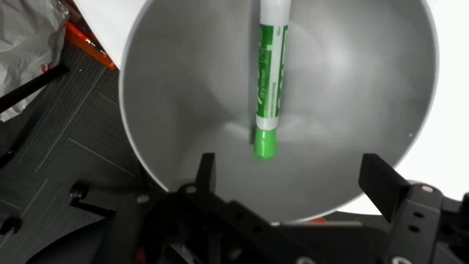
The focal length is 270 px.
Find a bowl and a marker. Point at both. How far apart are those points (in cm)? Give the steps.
Bowl: pixel (351, 110), depth ≈ 19.8 cm
Marker: pixel (270, 78), depth ≈ 18.3 cm
Offset across the image ≈ 6.5 cm
Depth offset = 19.8 − 18.3 = 1.5 cm
Distance = √(offset across the image² + depth offset²) = √(6.5² + 1.5²) = 6.7 cm
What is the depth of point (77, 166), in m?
1.180
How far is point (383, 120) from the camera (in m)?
0.178
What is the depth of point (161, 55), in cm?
15.6
